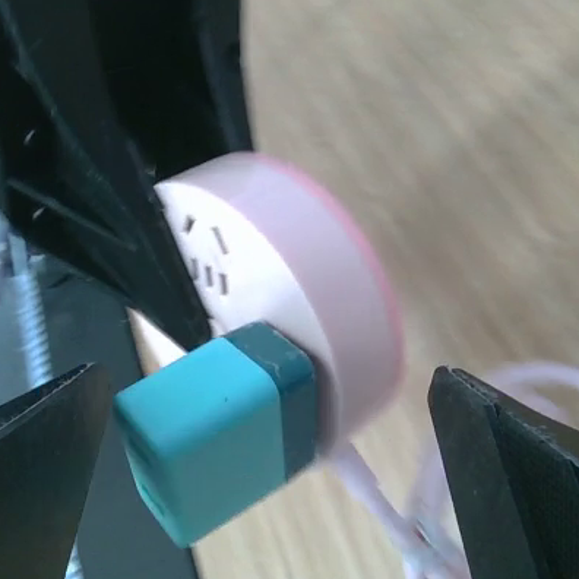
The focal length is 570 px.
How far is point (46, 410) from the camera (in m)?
0.11
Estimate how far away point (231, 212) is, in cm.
13.9
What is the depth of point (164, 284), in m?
0.16
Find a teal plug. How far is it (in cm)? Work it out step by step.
Pixel: (220, 427)
Endpoints: (135, 479), (315, 376)
Size in the image = √((315 - 135)² + (479 - 376)²) = 207 px
Physical size ≈ 4.8 cm
Distance = focal length × physical size / size in the image = 570 × 4.8 / 207 = 13.2 cm
